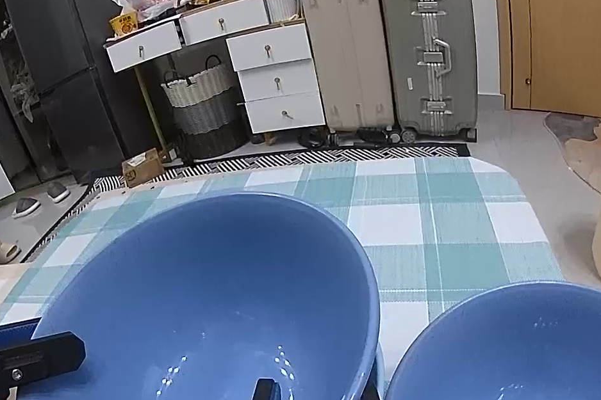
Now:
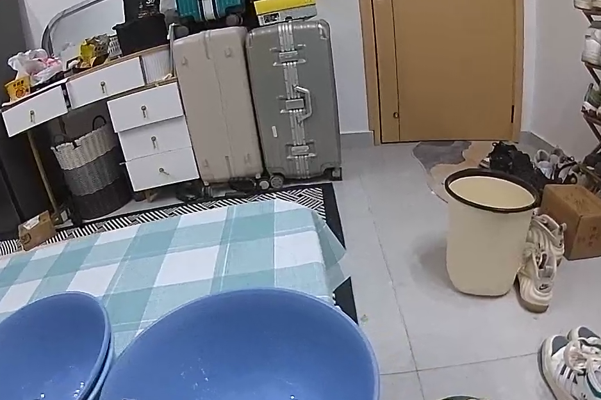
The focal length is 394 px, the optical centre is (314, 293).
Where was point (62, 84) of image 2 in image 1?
[175, 20]
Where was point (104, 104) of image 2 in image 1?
[222, 41]
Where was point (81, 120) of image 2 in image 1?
[193, 58]
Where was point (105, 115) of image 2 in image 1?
[221, 54]
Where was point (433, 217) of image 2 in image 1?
[572, 195]
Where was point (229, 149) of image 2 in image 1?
[360, 97]
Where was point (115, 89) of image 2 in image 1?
[235, 27]
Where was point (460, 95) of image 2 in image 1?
[592, 69]
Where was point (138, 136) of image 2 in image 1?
[260, 76]
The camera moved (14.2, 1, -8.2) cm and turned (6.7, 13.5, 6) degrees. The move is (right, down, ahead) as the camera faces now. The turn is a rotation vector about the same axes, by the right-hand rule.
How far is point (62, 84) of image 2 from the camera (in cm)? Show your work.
Match in image 1: (175, 20)
Lens distortion: too large to triangulate
Depth by eye: about 143.9 cm
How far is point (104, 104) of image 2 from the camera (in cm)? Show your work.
Match in image 1: (222, 41)
Lens distortion: too large to triangulate
Depth by eye: about 178.2 cm
